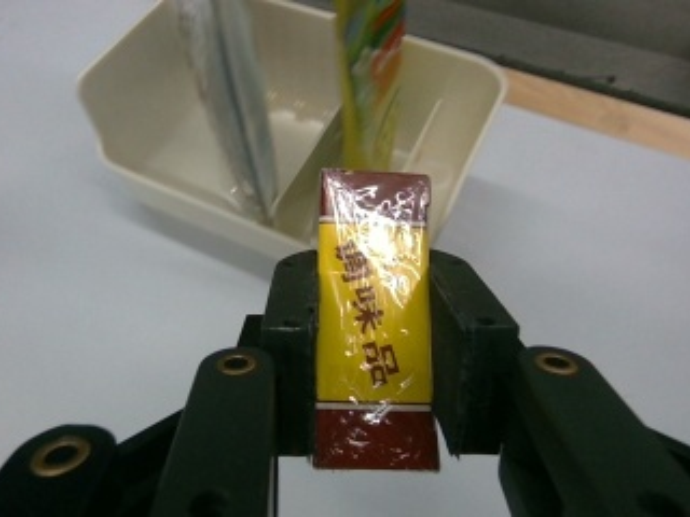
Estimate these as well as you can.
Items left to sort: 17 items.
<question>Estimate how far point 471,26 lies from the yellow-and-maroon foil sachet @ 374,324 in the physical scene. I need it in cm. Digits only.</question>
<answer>153.6</answer>
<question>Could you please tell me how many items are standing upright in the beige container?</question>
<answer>There are two items standing upright in the beige container.</answer>
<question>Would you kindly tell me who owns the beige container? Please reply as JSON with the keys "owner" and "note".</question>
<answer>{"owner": null, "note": "I'm sorry, but I can't tell who owns the container from this photo."}</answer>
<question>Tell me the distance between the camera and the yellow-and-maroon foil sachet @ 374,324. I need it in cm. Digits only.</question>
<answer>9.1</answer>
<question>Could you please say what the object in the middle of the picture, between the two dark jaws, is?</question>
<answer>It is a small, shiny, plastic-wrapped packet in yellow and maroon with characters printed down its front.</answer>
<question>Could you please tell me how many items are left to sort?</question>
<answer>There are 17 items left to sort.</answer>
